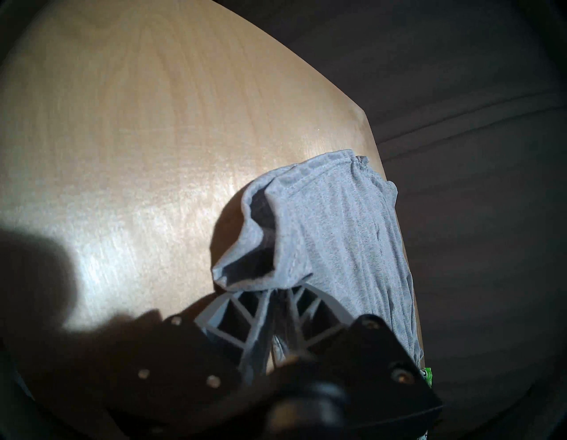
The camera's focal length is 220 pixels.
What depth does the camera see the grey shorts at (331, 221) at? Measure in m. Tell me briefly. Somewhere near 0.186 metres.
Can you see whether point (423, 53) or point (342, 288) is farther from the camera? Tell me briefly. I'd go with point (423, 53).
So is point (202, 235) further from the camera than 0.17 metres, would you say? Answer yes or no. no
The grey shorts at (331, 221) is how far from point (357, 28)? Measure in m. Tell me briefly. 1.152 metres
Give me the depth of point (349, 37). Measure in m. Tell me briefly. Estimated at 0.885 metres.
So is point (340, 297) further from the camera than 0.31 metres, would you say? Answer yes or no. no
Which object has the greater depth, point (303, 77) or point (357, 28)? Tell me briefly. I'd go with point (357, 28).
